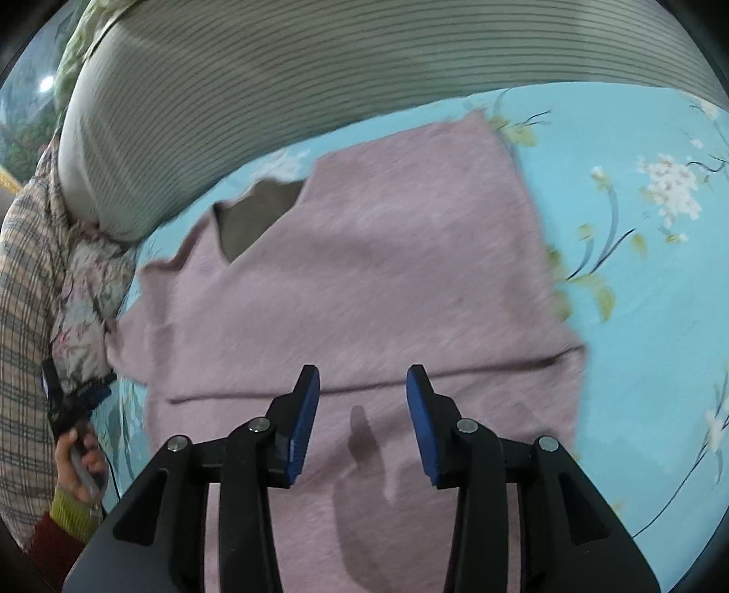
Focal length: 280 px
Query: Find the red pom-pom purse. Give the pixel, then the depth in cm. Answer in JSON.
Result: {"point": null, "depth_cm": null}
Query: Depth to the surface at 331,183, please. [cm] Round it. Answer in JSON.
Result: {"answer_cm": 23}
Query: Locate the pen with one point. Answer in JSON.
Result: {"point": null}
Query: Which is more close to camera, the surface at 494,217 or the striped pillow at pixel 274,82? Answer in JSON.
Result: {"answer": "surface at 494,217"}
